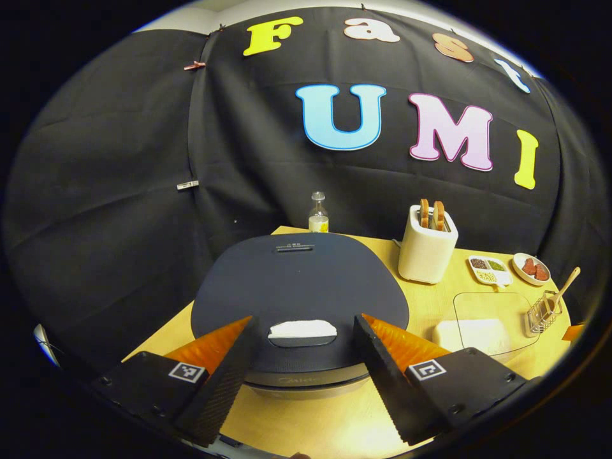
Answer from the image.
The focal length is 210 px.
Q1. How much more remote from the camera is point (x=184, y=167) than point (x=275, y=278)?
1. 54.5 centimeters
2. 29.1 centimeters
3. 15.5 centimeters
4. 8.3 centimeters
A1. 1

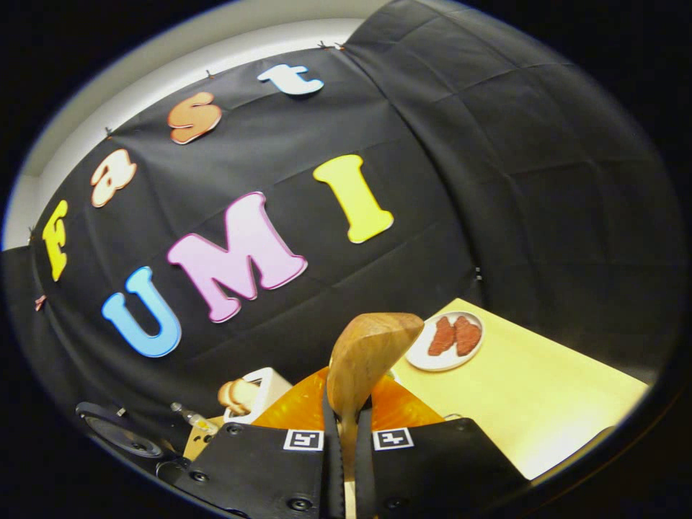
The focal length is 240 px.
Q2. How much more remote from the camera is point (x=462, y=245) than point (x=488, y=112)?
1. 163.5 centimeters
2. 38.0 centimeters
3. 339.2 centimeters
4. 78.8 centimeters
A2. 2

